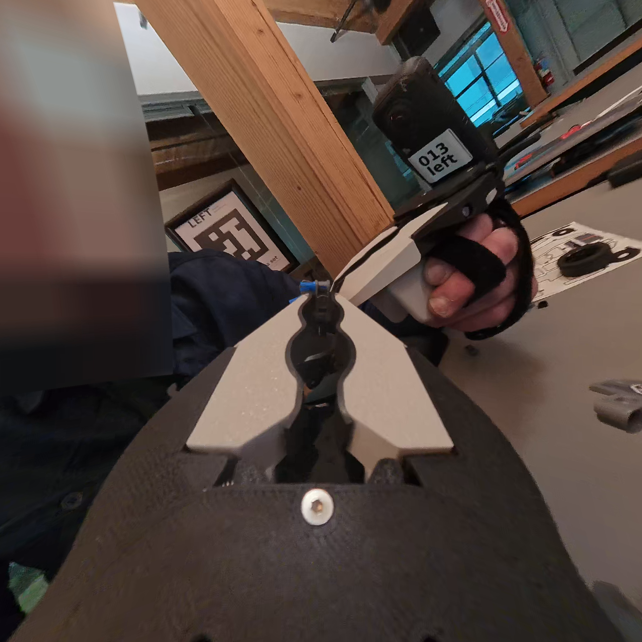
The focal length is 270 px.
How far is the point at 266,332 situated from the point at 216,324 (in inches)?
11.40

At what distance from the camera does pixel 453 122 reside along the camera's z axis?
185 mm

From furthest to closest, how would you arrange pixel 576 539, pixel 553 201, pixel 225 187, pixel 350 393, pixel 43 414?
1. pixel 225 187
2. pixel 553 201
3. pixel 43 414
4. pixel 576 539
5. pixel 350 393

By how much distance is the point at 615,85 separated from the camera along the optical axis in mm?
957

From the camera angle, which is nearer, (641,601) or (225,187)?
(641,601)

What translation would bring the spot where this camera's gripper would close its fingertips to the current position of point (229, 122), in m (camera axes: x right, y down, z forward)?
(-0.224, -0.472, 0.507)

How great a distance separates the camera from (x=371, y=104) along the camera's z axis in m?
3.976

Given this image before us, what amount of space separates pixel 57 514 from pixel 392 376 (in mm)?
309

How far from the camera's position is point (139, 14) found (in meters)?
1.905

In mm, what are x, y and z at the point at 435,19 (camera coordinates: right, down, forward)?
(1848, -4860, 4347)

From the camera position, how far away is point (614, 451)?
0.474ft

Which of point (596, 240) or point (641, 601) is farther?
point (596, 240)

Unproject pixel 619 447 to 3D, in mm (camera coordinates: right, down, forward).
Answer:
(161, 68, 145)

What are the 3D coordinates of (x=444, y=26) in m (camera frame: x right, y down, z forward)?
(1.990, -4.728, 4.326)

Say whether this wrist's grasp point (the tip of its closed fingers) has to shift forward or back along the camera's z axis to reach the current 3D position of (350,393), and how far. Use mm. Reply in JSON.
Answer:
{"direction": "back", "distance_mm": 75}

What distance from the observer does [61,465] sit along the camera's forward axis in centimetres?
23.7

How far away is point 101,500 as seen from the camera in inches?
2.11

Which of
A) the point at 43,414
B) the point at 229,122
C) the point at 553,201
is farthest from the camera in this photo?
the point at 229,122

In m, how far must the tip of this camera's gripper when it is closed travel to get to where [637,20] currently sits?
7.020

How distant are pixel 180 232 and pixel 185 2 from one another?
0.463 metres

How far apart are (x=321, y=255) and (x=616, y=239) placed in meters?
0.555

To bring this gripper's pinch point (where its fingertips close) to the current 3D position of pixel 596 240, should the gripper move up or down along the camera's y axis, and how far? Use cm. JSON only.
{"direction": "up", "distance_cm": 7.6}

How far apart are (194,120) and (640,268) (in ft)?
9.452

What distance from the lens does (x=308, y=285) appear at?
14.5cm

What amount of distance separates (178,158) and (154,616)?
344.8cm

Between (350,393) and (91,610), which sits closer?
(91,610)

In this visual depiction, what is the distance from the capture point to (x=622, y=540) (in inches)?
4.65
